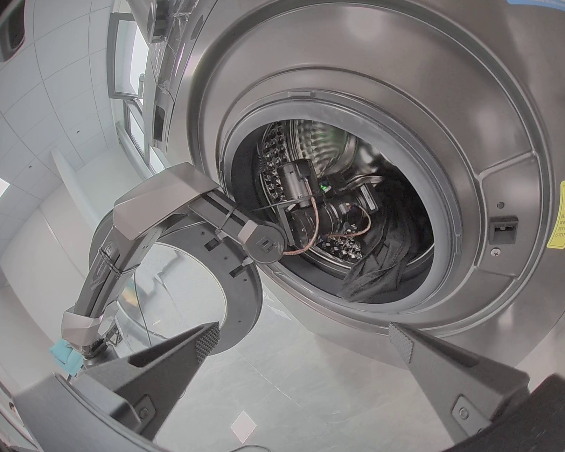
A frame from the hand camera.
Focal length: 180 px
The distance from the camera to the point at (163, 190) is 8 inches.
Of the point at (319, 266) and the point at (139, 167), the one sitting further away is the point at (139, 167).
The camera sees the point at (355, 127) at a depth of 4 inches.
